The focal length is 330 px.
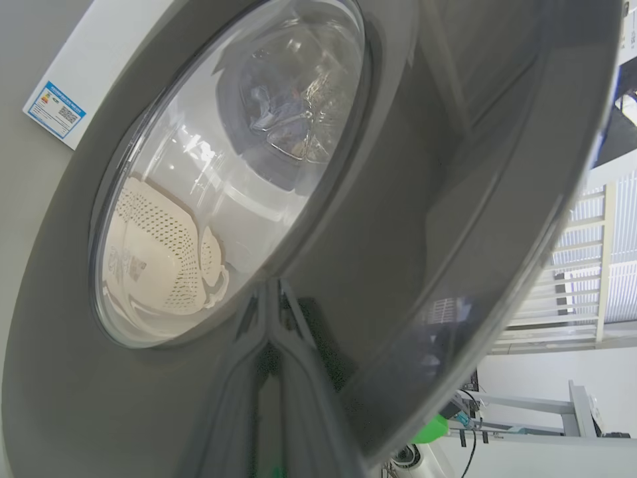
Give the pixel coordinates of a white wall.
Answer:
[531, 378]

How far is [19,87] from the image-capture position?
0.49 metres

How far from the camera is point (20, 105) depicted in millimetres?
493

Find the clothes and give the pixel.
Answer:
(279, 113)

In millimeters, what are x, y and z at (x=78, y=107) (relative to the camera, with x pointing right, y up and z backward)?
(-390, 215, -466)

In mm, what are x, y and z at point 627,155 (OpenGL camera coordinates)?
(424, 116, -474)

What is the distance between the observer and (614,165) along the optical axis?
1.603 ft

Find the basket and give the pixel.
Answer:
(152, 252)

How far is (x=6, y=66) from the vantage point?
47.9 cm

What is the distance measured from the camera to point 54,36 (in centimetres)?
55.2

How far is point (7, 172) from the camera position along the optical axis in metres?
0.46

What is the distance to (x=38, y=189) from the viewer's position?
0.49m

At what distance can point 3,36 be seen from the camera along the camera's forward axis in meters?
0.48
